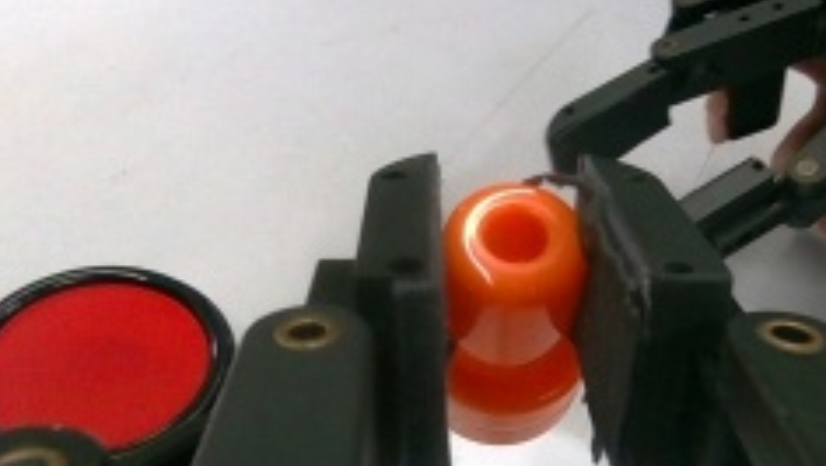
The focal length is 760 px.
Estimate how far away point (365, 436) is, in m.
0.064
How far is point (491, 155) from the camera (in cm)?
31.2
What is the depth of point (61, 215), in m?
0.243
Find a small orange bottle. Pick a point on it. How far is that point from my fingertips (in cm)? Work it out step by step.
Where the fingertips would meet: pixel (488, 261), depth ~ 10.8 cm
Small orange bottle: pixel (512, 254), depth ~ 10.3 cm
Forward = object depth - fingertip depth = 10.3 - 10.8 = -0.5 cm
Right of the fingertips ~ 0.3 cm
Down from the fingertips ~ -0.1 cm
Straight-line distance = sqrt(forward**2 + right**2 + down**2) = sqrt((-0.5)**2 + 0.3**2 + (-0.1)**2) = 0.6 cm
